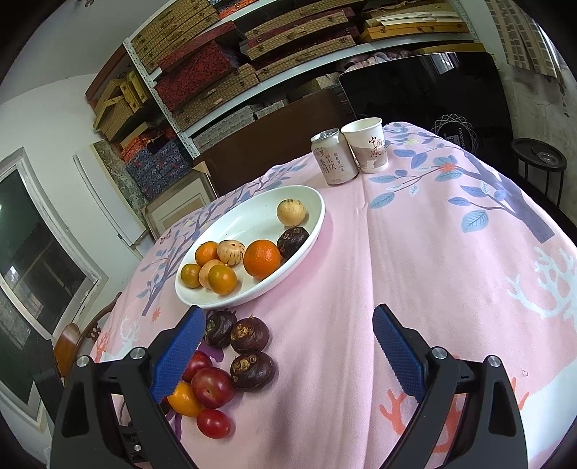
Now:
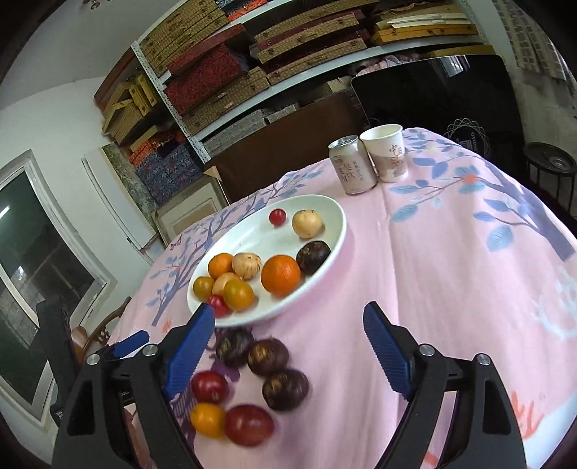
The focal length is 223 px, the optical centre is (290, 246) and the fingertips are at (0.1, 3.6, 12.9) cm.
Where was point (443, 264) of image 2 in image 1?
[417, 246]
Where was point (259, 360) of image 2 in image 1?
[240, 338]
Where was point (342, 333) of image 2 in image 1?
[319, 312]
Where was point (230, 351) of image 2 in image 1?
[214, 332]
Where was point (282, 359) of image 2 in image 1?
[262, 336]
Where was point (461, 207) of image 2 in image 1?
[437, 193]
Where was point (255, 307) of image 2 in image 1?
[238, 290]
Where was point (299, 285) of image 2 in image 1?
[279, 268]
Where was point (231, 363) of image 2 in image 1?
[215, 343]
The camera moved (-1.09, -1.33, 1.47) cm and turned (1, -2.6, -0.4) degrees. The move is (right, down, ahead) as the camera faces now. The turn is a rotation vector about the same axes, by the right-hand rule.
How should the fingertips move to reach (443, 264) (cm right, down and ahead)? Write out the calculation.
Same point in image 1: (417, 246)
Lens distortion: too large to triangulate
Estimated depth ≈ 17.3 cm
Right of the camera ≈ 14.5 cm
Down from the camera ≈ 1.8 cm
From the fingertips = (right, down, depth) − fingertips = (14.5, 1.8, 17.3) − (0.1, 3.6, 12.9) = (14.4, -1.8, 4.4) cm
If I closed now, would that point be between the fingertips? no
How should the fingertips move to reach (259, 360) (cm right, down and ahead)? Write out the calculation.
Same point in image 1: (240, 338)
Lens distortion: too large to triangulate
Estimated depth ≈ 18.2 cm
Right of the camera ≈ -2.8 cm
Down from the camera ≈ 10.4 cm
From the fingertips = (right, down, depth) − fingertips = (-2.8, 10.4, 18.2) − (0.1, 3.6, 12.9) = (-2.9, 6.8, 5.3) cm
If I closed now, would that point be between the fingertips? no
